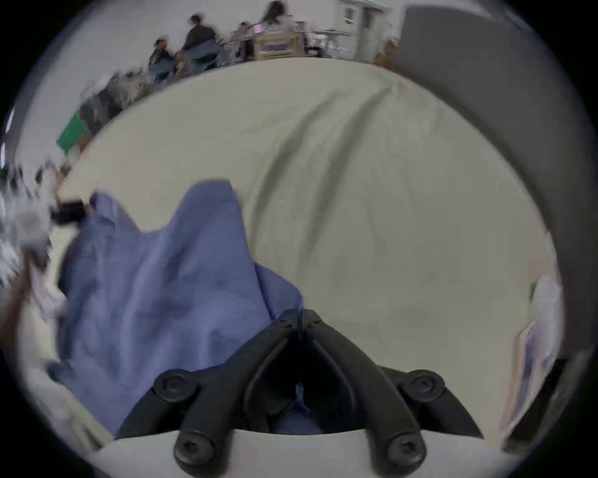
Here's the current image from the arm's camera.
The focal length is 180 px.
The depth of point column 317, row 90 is 29cm.
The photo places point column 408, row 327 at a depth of 11cm.
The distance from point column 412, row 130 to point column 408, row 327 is 29cm.
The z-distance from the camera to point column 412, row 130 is 22cm.
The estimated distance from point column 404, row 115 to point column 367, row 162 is 21cm.
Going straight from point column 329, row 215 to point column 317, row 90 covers 33cm.
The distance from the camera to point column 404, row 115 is 25cm.
